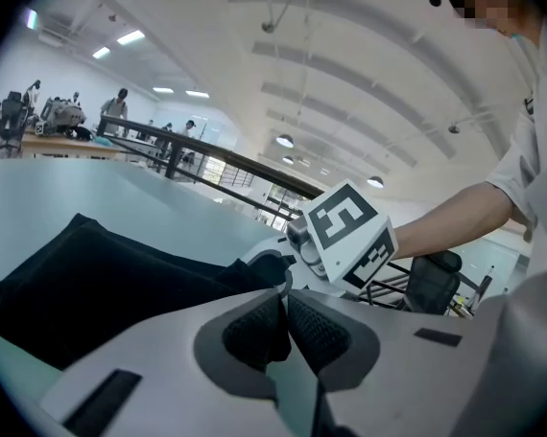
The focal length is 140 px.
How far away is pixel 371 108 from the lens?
2.764 m

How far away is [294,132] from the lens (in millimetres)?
5617

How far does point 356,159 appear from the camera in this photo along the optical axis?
5.347 meters

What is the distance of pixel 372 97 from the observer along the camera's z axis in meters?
2.250

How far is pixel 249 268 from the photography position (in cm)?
18.3

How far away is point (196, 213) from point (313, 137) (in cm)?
619.5

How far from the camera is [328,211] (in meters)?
0.130

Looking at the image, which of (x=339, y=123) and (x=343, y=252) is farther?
(x=339, y=123)

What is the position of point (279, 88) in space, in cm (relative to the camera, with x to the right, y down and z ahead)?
(12.7, -399.8, 355.7)

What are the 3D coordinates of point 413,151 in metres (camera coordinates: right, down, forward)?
(4.357, -2.122, 3.156)

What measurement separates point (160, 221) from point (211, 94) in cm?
365.2

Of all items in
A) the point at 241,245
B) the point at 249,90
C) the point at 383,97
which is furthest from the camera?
the point at 249,90

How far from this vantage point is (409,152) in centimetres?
331.4

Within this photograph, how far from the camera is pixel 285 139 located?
386.3 centimetres

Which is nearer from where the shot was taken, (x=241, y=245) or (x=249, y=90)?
(x=241, y=245)

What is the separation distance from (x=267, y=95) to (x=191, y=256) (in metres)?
5.662

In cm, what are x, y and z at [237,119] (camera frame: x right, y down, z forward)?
(-115.4, -307.4, 394.3)

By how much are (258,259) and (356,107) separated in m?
4.792

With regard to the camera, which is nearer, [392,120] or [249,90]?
[392,120]

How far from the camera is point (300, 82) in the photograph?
3069mm

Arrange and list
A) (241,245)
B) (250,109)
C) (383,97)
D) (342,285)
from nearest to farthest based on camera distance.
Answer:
(342,285), (241,245), (383,97), (250,109)

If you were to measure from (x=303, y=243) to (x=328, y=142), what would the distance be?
6321mm

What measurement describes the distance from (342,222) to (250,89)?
16.971ft
